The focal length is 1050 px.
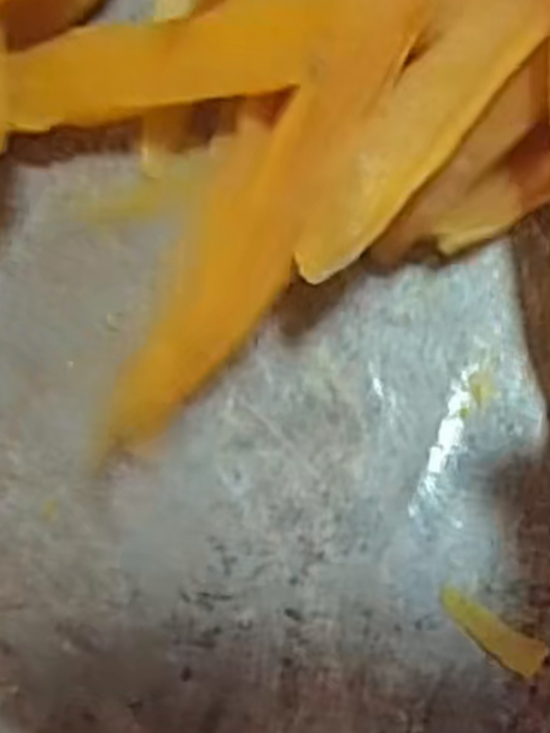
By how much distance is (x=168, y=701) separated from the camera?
219 mm

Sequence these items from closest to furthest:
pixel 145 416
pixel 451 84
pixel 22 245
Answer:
1. pixel 451 84
2. pixel 145 416
3. pixel 22 245

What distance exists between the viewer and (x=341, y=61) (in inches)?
7.02

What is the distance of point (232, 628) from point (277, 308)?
0.066m

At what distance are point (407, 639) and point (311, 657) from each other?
0.77 inches

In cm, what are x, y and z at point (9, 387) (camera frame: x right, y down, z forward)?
(-5.6, 0.4, 23.1)

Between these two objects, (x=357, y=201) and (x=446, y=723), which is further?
(x=446, y=723)

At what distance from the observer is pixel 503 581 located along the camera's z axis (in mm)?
211

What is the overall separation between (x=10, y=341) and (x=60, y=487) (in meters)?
0.033

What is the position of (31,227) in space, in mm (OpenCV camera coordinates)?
(-53, -30, 233)

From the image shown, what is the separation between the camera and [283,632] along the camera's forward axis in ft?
0.709

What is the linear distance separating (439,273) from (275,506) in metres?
0.059

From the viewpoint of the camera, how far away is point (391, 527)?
21.5 cm

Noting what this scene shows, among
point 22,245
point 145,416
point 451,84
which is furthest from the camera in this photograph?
point 22,245

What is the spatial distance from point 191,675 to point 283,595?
25 millimetres

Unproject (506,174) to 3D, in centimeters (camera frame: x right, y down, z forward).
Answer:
(4.6, -3.8, 20.3)

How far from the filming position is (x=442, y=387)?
0.215 meters

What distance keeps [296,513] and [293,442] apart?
1.4 cm

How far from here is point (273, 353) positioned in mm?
221

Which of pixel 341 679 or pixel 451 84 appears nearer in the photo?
pixel 451 84

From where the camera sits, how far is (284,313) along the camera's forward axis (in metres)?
0.221

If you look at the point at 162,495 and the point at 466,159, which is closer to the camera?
the point at 466,159

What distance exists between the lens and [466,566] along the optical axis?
0.211 meters
